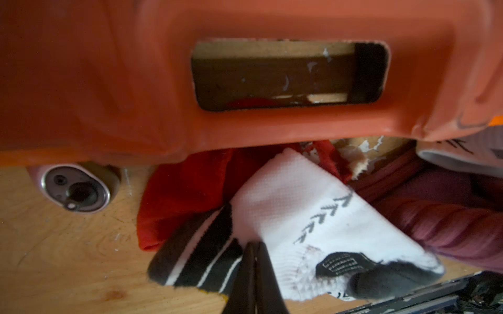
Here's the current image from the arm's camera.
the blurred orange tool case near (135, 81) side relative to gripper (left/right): left
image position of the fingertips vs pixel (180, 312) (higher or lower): higher
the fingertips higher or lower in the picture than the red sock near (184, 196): lower
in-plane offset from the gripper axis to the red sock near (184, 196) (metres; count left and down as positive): [0.037, -0.026]
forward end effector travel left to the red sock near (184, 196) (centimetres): 1.1
